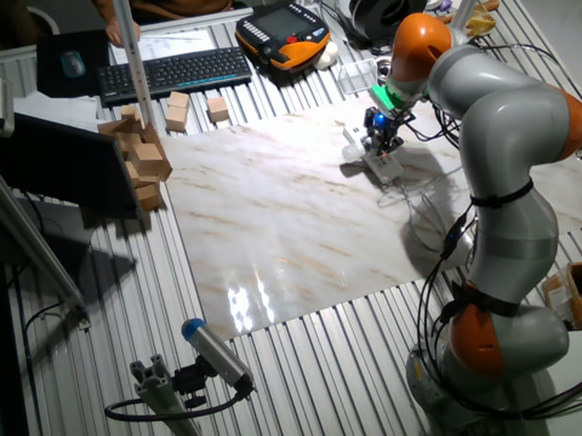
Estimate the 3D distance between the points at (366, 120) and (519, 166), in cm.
67.9
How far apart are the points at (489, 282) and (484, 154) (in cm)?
22.7
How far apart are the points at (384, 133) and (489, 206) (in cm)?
57.8
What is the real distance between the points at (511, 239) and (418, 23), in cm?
52.1
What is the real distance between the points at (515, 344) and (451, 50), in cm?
56.6
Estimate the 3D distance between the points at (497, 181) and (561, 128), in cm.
12.8
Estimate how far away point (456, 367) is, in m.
0.989
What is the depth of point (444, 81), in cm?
104.8
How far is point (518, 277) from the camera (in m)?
0.933
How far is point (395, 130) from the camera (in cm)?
144.2
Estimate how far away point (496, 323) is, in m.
0.946
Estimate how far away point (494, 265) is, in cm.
94.8
